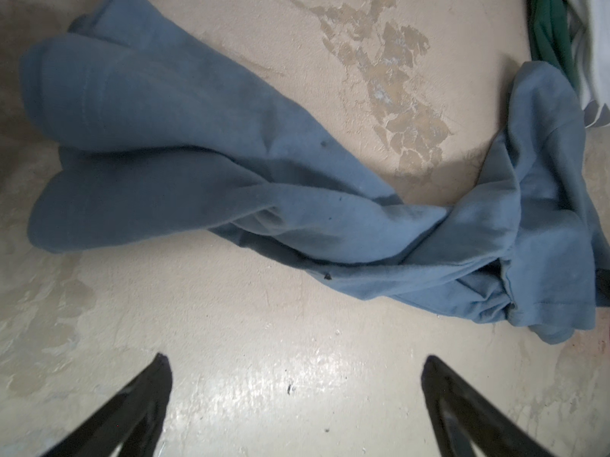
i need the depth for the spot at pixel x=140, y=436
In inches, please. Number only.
3.1

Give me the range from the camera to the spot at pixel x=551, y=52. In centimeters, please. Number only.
32.5

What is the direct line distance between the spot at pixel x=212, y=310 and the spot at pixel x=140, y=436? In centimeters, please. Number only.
9.3

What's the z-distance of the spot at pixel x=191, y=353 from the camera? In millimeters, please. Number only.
165

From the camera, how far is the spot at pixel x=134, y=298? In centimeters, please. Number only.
15.2

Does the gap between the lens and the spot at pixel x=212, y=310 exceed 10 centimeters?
yes

